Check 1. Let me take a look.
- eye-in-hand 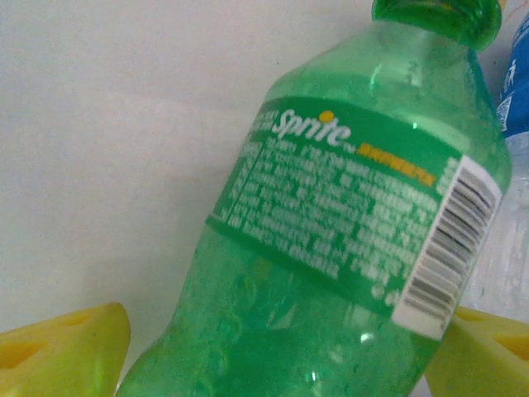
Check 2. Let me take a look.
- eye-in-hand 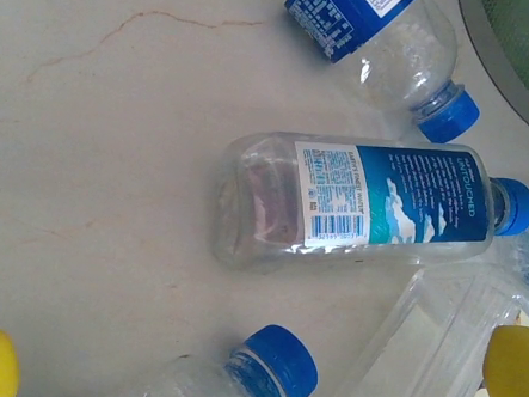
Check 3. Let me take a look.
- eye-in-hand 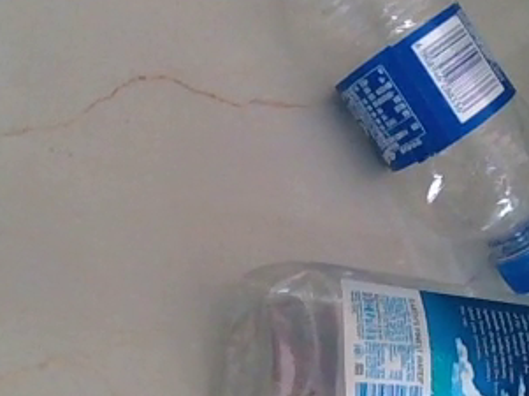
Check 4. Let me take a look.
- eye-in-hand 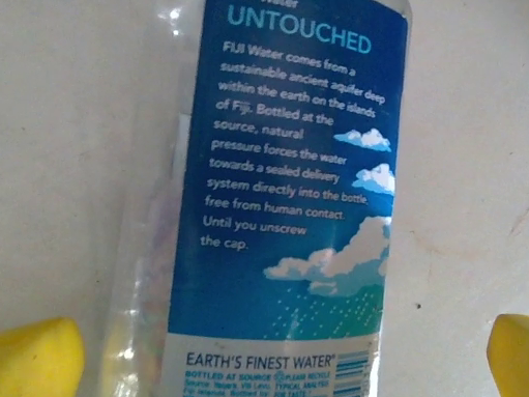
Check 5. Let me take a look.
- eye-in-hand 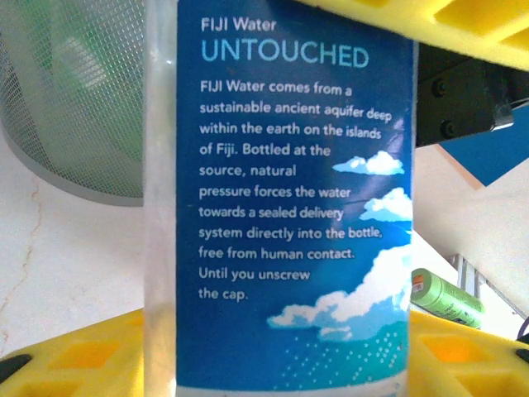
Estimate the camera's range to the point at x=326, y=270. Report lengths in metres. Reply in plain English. The point at x=326, y=270 appears at a camera distance of 0.054 meters.
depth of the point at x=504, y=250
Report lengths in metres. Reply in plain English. The z-distance from the camera to the point at x=504, y=250 is 0.601 meters.
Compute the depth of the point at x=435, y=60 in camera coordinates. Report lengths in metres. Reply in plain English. The picture puts the point at x=435, y=60 at a depth of 0.113 meters.
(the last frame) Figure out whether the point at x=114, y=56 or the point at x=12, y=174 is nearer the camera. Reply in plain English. Depth-wise, of the point at x=12, y=174 and the point at x=114, y=56, the nearer is the point at x=114, y=56.
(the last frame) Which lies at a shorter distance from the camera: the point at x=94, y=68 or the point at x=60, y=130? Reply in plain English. The nearer to the camera, of the point at x=94, y=68 and the point at x=60, y=130, is the point at x=94, y=68.
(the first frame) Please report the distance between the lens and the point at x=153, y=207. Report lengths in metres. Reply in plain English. Judging by eye, the point at x=153, y=207 is 0.107 meters from the camera.
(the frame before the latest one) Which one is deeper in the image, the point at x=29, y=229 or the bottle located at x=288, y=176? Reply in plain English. Of the bottle located at x=288, y=176 and the point at x=29, y=229, the camera is farther from the point at x=29, y=229.
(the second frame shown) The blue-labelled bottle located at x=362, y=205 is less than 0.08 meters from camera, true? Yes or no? no
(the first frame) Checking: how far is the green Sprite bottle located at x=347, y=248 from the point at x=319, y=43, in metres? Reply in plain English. distance from the green Sprite bottle located at x=347, y=248 to the point at x=319, y=43 is roughly 0.085 meters
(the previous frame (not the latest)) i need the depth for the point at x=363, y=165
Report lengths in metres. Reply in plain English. The distance from the camera to the point at x=363, y=165 is 0.073 meters.
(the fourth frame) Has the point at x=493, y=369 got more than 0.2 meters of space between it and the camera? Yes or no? no
